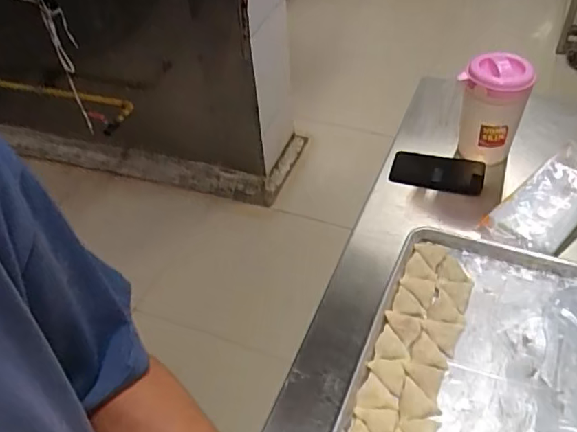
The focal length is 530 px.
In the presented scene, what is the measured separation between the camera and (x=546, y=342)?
2.384 feet

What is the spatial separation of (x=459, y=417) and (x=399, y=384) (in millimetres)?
85

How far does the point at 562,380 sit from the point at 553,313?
10.5cm

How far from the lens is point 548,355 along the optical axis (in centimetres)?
71.4

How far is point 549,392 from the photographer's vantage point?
0.68 m

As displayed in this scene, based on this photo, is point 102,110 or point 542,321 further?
point 102,110

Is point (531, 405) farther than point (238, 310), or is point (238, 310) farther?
point (238, 310)

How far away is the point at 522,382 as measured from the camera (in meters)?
0.69

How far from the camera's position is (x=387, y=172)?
3.446 feet

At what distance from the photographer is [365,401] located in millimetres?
664

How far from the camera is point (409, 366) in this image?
69.5 cm

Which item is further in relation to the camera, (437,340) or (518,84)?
(518,84)

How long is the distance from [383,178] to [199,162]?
5.151 ft

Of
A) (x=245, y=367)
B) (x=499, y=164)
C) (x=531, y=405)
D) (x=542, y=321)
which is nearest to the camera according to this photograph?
(x=531, y=405)

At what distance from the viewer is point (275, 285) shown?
2.25 m

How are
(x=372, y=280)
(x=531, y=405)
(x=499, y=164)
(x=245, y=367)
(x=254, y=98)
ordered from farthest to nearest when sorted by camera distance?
(x=254, y=98) > (x=245, y=367) > (x=499, y=164) > (x=372, y=280) > (x=531, y=405)

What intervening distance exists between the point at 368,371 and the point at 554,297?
31.4 cm

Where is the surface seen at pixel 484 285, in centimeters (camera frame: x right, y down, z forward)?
(30.3, 10.7, 80.5)

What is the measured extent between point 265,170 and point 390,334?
5.247 feet

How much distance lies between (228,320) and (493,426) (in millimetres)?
1643

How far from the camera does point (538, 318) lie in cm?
75.7

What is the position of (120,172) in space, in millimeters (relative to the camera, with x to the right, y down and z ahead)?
(-850, -219, 2732)

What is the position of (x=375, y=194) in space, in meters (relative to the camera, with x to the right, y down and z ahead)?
(0.171, -0.042, 1.038)
